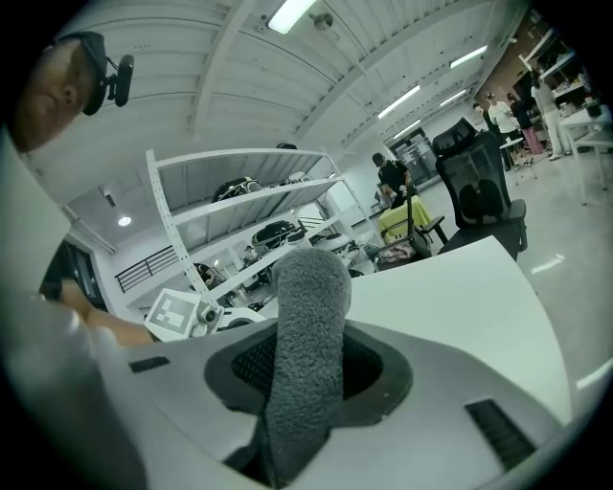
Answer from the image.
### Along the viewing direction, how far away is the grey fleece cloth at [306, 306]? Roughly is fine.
7 centimeters

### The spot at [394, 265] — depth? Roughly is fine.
108 centimeters

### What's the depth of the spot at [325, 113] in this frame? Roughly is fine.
208 centimeters

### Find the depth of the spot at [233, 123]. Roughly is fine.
158 centimeters

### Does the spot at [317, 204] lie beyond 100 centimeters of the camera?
Yes

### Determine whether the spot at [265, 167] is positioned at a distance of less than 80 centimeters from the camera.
No

